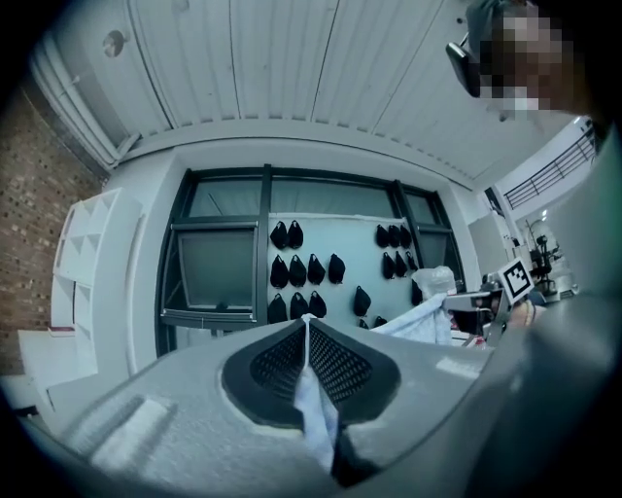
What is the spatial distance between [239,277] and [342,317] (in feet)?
3.266

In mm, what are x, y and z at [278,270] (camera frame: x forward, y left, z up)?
(1177, 239, -203)

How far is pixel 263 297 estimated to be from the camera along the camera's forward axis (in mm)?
1040

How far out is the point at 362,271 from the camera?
1358 millimetres

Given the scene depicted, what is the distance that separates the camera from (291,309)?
1.127m

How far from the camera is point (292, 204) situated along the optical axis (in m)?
1.560

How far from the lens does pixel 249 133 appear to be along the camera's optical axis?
1.172 m

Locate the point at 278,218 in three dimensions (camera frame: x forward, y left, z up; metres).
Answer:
(1.382, 0.281, 0.267)

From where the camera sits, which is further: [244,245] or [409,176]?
[409,176]

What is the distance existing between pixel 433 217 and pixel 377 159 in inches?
57.56

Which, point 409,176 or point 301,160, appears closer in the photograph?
point 301,160

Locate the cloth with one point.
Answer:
[316, 409]

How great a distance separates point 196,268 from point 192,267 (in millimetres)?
45

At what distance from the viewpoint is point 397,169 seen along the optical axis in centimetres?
158.7

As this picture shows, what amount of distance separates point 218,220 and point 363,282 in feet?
4.769

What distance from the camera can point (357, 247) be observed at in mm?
1427

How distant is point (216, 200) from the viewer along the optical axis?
4.716 feet
